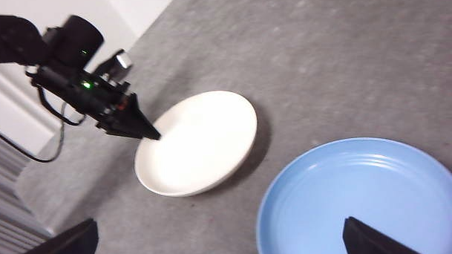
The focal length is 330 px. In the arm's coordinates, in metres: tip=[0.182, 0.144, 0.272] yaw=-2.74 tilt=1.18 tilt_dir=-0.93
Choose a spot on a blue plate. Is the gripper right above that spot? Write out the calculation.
Blue plate: at (385, 183)
Where the gripper would land: below the image
Gap right in the image ≈ 0.067 m
Gap up in the image ≈ 0.154 m
Image right, in the arm's axes = (cos(yaw), sin(yaw)) = (cos(-2.74), sin(-2.74)) = (-0.920, -0.391)
Image up, in the arm's axes = (-sin(yaw), cos(yaw)) = (0.391, -0.920)
Move = gap right · image right + gap up · image up = 0.067 · (-0.920, -0.391) + 0.154 · (0.391, -0.920) = (-0.001, -0.168) m
Target = tip + move = (0.182, 0.144) + (-0.001, -0.168) = (0.181, -0.024) m
Length of the move = √((-0.001)² + (-0.168)²) = 0.168 m
Lined up (within 0.02 m)? 0.168 ≥ 0.02, so no
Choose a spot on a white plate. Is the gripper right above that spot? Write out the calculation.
White plate: at (208, 130)
Where the gripper would land: below the image
Gap right in the image ≈ -0.140 m
Gap up in the image ≈ 0.314 m
Image right, in the arm's axes = (cos(yaw), sin(yaw)) = (cos(-2.74), sin(-2.74)) = (-0.920, -0.391)
Image up, in the arm's axes = (-sin(yaw), cos(yaw)) = (0.391, -0.920)
Move = gap right · image right + gap up · image up = -0.140 · (-0.920, -0.391) + 0.314 · (0.391, -0.920) = (0.252, -0.234) m
Target = tip + move = (0.182, 0.144) + (0.252, -0.234) = (0.434, -0.090) m
Length of the move = √(0.252² + (-0.234)²) = 0.344 m
Lined up (within 0.02 m)? 0.344 ≥ 0.02, so no
